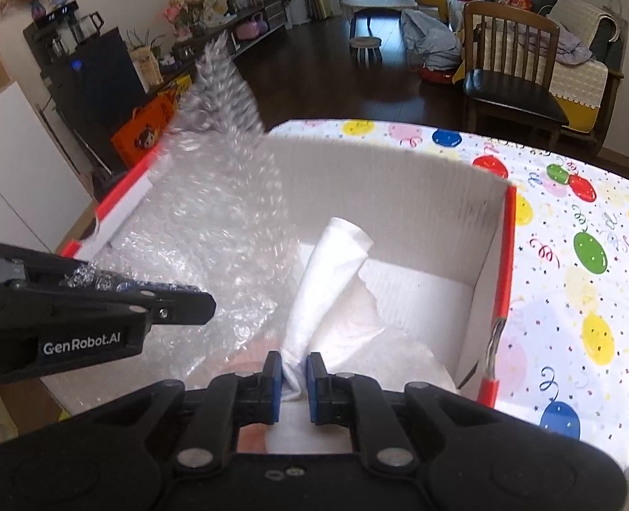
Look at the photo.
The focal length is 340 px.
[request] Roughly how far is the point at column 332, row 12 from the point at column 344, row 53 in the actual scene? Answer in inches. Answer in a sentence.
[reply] In the real scene, the point at column 332, row 12 and the point at column 344, row 53 are separated by 71.8 inches, point to point.
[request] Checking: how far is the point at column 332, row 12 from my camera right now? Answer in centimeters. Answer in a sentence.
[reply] From the viewpoint of this photo, the point at column 332, row 12 is 369.8 centimeters away.
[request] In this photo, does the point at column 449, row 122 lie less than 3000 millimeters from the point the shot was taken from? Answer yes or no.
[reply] Yes
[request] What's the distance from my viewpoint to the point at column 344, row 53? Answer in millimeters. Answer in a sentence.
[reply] The estimated depth of the point at column 344, row 53 from the camera is 2634 millimeters.
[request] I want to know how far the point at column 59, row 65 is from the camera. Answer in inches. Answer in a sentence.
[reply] Measured from the camera, the point at column 59, row 65 is 50.0 inches away.
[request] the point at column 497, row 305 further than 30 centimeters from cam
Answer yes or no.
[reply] No
